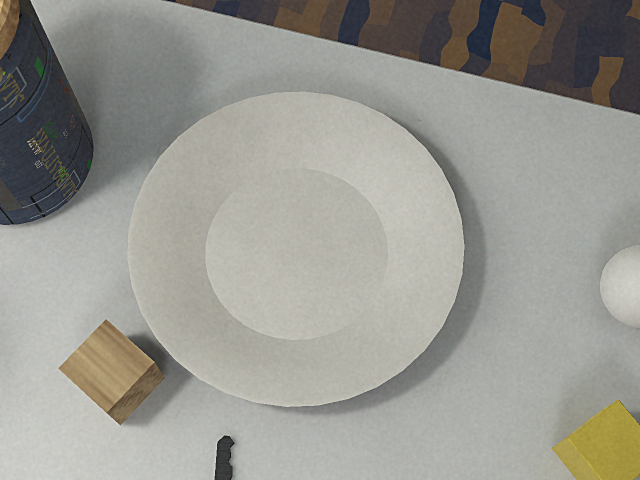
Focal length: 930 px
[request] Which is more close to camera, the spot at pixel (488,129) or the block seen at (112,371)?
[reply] The block seen at (112,371)
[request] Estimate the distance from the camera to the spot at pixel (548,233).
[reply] 47.0 cm
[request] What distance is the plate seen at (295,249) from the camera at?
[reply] 46.1 cm
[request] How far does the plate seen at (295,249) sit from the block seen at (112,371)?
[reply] 10.9 cm
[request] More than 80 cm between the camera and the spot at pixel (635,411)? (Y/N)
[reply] N
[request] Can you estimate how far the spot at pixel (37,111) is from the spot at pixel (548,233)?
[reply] 25.3 cm
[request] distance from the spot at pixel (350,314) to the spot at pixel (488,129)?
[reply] 12.7 cm
